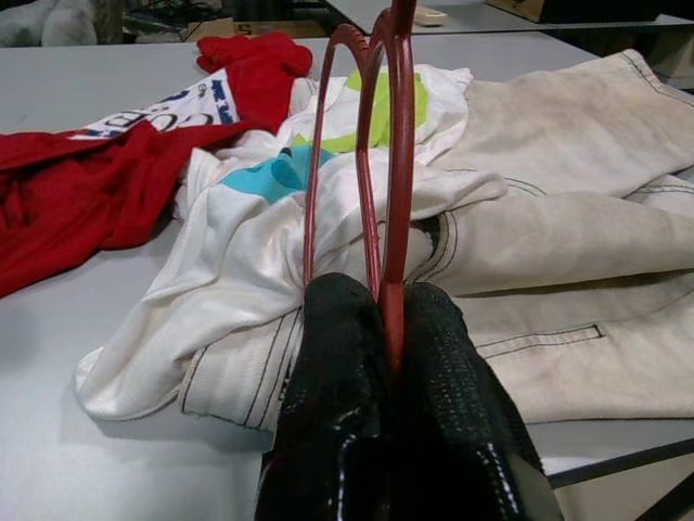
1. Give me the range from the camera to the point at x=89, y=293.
24.5 cm.
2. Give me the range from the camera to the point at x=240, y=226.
18.3 cm.
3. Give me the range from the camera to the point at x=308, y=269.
17.9 cm.
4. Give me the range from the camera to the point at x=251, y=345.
17.7 cm.
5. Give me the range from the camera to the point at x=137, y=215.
27.2 cm.
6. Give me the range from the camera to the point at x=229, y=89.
40.0 cm.
